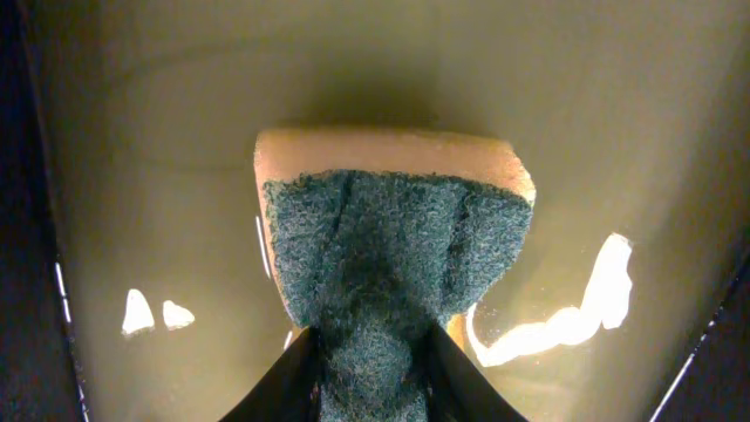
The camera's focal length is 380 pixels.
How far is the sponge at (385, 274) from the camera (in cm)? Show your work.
Physical size ≈ 5.0 cm
Edges: (272, 274), (502, 274)
Apparent size = 502 − 272 = 230 px
Distance from the camera = focal length × physical size / apparent size = 380 × 5.0 / 230 = 8.3 cm
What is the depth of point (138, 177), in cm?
9.1
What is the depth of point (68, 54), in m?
0.080
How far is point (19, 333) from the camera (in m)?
0.089
